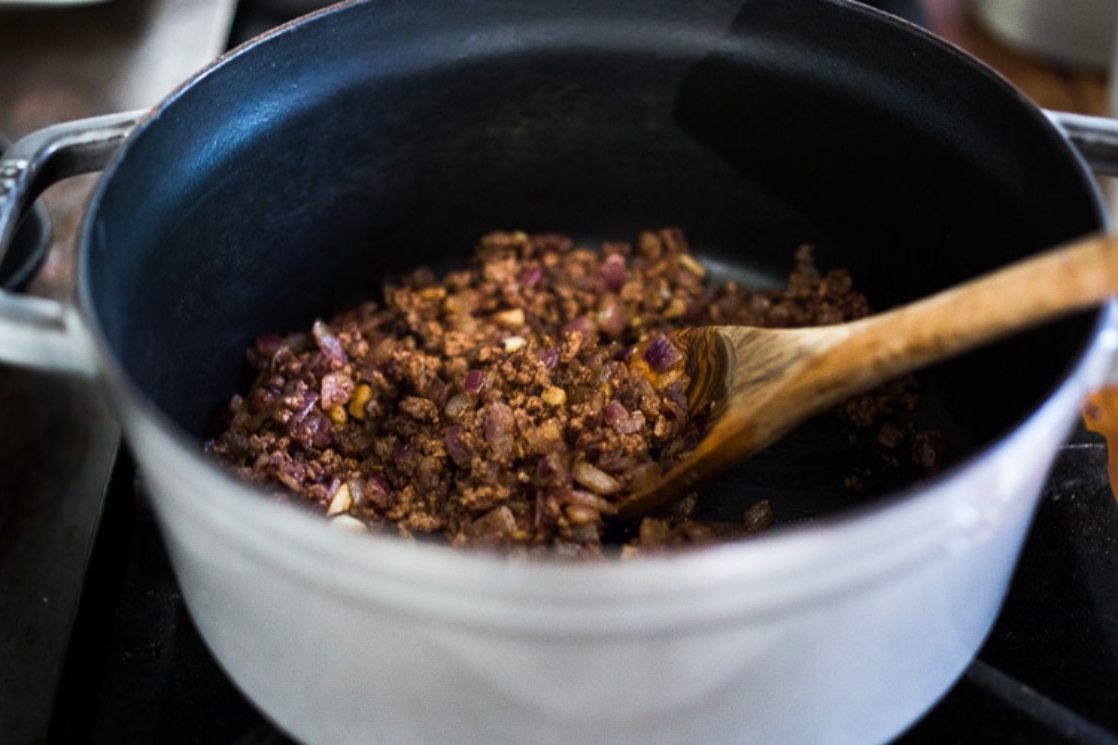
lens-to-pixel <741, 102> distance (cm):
44.5
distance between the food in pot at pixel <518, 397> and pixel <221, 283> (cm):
8.3
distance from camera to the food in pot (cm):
41.6
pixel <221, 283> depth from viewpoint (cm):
42.0
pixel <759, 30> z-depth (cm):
42.9
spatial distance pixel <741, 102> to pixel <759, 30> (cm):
2.3
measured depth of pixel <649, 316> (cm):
46.6
